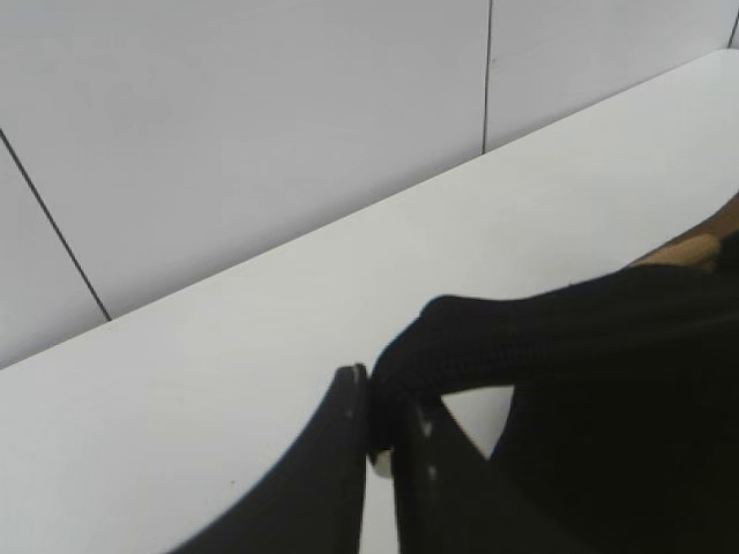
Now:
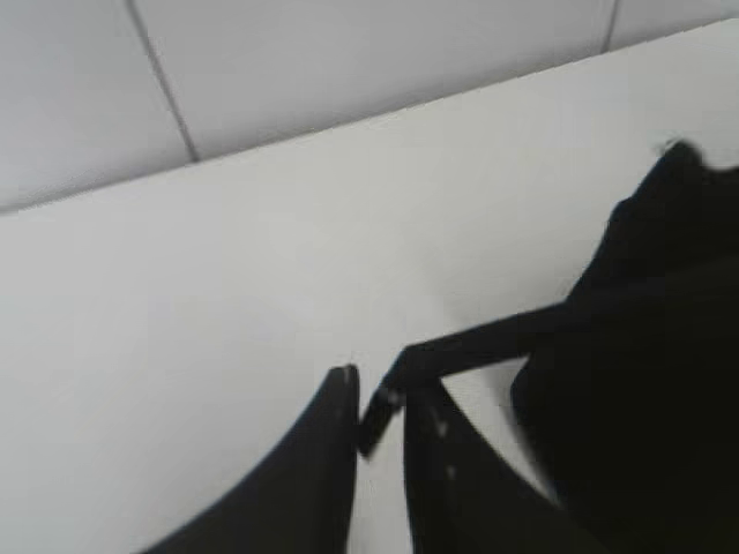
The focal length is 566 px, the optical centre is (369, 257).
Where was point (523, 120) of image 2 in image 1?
[420, 232]
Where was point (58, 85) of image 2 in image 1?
out of view
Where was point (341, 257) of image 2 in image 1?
[265, 394]
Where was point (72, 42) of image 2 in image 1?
out of view
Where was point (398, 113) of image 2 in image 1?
[306, 243]
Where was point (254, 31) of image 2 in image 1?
[155, 194]
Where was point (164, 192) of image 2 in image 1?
[80, 359]
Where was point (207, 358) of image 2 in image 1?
[135, 529]
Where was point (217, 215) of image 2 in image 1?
[137, 373]
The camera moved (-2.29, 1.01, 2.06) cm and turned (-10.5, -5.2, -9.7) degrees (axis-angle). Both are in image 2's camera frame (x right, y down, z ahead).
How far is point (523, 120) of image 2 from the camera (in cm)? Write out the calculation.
In image 1: (420, 232)
Lens distortion: small
With the camera's turn undone = (420, 232) rotated by (10.5, 5.2, 9.7) degrees = (487, 139)
Shift in x = 487 - 523 = -36 px
Pixels from centre = 487 - 369 = 118 px
Depth = (focal length * move right - pixels from centre * move ahead) / shift = (566 * (-2.29) - 118 * 2.06) / (-36) = (-1296.14 - 243.08) / (-36) = -1539.22 / (-36) = 42.8 cm
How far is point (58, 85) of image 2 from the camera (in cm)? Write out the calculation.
In image 1: out of view, so can't triangulate
Depth ~ 35.4 cm
